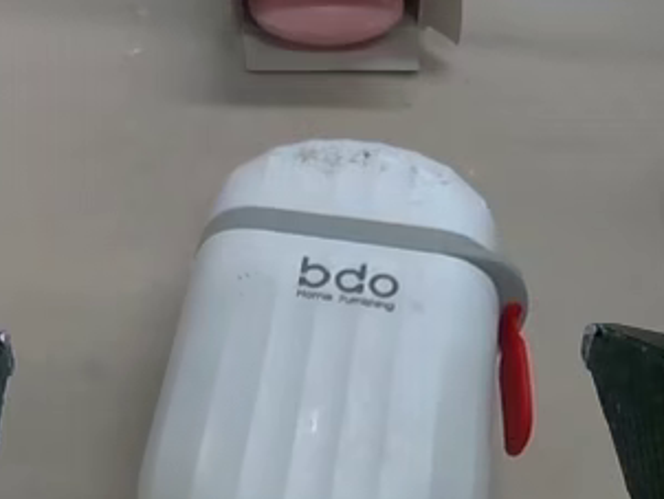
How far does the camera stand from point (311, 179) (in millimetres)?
185

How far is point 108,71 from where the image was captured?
27.6cm

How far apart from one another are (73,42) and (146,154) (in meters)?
0.063

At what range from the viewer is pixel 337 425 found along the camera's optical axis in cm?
14.5

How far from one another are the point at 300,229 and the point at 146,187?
0.082 metres

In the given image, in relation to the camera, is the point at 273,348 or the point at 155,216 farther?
the point at 155,216

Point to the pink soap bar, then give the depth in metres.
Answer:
(326, 12), 0.266 metres

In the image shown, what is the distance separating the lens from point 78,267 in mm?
221

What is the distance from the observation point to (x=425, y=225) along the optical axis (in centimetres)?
17.9

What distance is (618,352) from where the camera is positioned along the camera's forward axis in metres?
0.097

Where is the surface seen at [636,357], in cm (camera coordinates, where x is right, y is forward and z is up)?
(3.2, 9.3, -1.1)

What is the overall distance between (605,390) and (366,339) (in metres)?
0.063

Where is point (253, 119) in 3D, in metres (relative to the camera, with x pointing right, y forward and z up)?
(-0.024, 0.263, 0.039)

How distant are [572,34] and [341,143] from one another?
13.6 centimetres

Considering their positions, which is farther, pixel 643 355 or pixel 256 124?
pixel 256 124

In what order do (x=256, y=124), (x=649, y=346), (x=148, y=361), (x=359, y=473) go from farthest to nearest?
(x=256, y=124) → (x=148, y=361) → (x=359, y=473) → (x=649, y=346)

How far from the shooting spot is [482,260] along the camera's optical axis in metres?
0.177

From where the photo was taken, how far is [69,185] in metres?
0.241
